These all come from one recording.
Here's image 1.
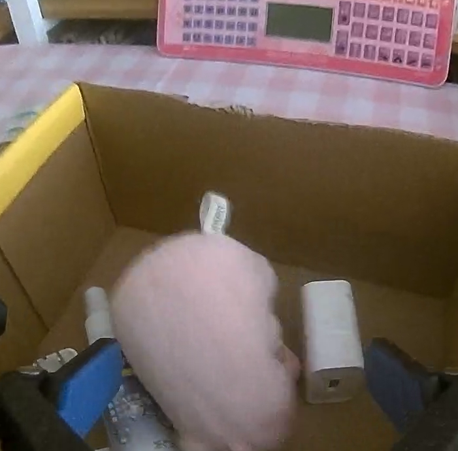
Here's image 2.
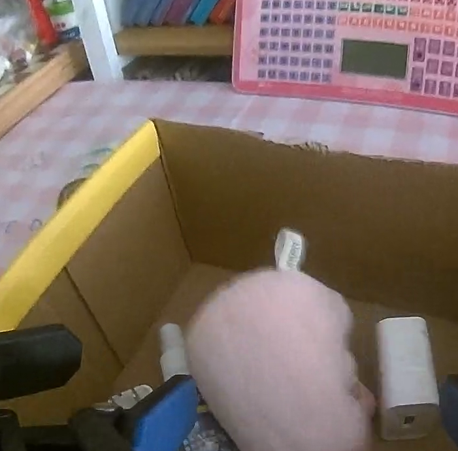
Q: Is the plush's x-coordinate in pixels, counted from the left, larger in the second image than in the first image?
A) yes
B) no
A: A
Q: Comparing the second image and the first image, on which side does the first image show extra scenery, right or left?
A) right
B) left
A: A
